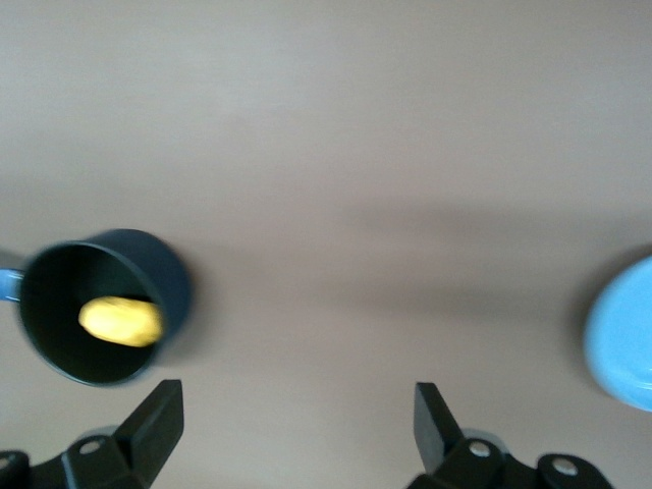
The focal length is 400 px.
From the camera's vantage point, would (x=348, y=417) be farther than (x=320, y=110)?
Yes

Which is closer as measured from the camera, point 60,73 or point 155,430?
point 155,430

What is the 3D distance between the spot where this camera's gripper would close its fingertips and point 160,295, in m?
0.29

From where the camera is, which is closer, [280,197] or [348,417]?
[280,197]

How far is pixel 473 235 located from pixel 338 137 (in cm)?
18.3

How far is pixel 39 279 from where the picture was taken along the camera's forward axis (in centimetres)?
42.3

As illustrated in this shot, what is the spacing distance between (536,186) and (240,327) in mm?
378

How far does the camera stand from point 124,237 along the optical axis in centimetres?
44.2

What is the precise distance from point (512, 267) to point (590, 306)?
9.9 centimetres

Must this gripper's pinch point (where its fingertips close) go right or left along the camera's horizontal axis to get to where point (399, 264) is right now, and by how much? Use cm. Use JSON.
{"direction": "right", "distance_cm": 9.2}

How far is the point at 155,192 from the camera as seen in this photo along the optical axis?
1.512 ft

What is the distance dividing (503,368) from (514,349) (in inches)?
1.07

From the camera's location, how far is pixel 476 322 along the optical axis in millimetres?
461

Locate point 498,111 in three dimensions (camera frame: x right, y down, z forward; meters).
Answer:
(0.173, -0.137, 0.399)

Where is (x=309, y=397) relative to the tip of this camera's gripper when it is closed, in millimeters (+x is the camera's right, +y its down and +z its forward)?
(-15, 138, 349)

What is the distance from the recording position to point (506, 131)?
0.40 metres

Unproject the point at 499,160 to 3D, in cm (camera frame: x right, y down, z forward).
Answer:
(17.9, -9.0, 41.1)

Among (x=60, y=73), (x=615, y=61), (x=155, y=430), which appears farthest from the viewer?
(x=60, y=73)

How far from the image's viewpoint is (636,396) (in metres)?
0.45

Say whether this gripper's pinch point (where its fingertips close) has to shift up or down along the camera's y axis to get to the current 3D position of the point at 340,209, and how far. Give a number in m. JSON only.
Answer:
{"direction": "up", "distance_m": 0.101}

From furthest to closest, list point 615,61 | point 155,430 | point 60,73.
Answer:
point 60,73 > point 615,61 > point 155,430

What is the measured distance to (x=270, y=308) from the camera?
0.48m

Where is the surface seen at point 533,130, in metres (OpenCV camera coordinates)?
(0.209, -0.118, 0.400)

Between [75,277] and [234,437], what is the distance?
295mm

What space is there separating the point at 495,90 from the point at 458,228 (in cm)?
14.6

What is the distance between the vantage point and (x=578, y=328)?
0.45m

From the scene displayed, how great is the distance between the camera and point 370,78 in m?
0.40
